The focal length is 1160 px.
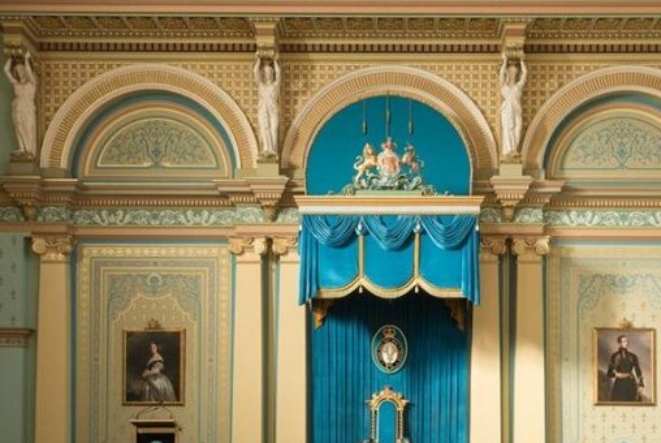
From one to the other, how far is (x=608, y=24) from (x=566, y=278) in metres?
3.92

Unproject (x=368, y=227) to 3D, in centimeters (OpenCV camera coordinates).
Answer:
(54, 8, 1635)

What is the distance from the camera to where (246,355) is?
17370mm

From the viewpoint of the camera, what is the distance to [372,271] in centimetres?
1634

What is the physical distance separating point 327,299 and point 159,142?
3.69 meters

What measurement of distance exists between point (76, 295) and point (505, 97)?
284 inches

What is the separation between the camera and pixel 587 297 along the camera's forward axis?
17.6 m

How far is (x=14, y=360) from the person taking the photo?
17.5 meters

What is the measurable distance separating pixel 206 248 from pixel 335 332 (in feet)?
7.76

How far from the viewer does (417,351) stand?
57.3ft

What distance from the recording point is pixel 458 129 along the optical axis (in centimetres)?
1760

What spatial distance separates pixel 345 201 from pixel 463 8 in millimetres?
3397

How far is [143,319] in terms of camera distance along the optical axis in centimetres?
1781

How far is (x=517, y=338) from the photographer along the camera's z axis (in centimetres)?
1728

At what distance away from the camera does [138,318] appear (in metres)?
17.8

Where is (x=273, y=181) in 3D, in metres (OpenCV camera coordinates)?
(-0.84, -0.59, 17.33)

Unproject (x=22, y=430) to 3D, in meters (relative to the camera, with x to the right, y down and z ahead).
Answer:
(-4.56, 3.10, 17.45)

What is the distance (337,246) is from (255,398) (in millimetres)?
2701
